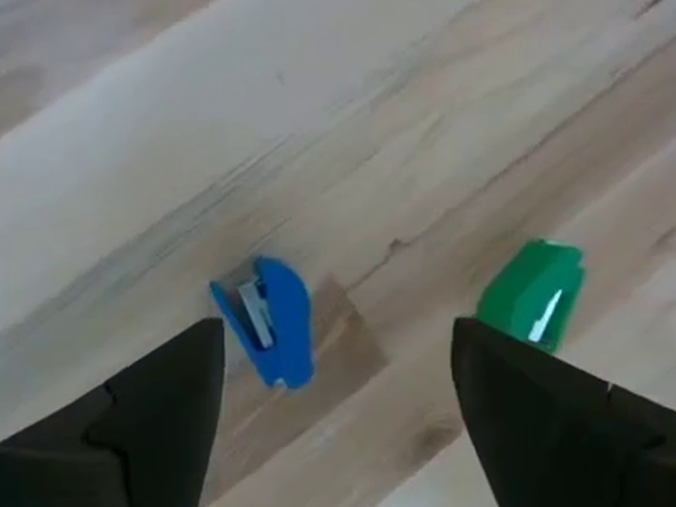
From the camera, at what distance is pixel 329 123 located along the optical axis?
0.557 ft

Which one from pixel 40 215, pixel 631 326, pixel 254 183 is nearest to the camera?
pixel 40 215

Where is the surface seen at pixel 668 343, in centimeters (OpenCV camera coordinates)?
(13.9, 3.8, 23.8)

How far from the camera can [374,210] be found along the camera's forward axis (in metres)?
0.180

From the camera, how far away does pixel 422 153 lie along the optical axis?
0.601 feet

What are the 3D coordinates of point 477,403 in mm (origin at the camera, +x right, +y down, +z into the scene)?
(24, 26, 97)

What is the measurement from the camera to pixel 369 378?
191mm

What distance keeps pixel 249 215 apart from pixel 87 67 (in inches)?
2.45

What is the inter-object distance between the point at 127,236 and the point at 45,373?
0.155ft

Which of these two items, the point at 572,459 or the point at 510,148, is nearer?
the point at 572,459

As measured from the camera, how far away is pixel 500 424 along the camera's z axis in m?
0.089

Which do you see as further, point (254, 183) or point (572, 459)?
point (254, 183)

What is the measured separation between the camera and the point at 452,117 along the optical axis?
0.606 ft

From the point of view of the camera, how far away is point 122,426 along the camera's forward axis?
0.061m

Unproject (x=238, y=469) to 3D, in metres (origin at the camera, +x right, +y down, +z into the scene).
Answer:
(-0.034, 0.073, 0.179)

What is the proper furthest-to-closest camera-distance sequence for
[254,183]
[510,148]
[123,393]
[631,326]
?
[631,326], [510,148], [254,183], [123,393]

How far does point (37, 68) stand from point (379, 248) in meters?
0.116

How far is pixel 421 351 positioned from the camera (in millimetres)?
196

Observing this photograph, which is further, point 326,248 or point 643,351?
point 643,351

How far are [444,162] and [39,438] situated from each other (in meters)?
0.155

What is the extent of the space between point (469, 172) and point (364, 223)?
42 millimetres

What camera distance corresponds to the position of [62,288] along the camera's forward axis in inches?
5.91

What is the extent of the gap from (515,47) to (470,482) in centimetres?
16.2
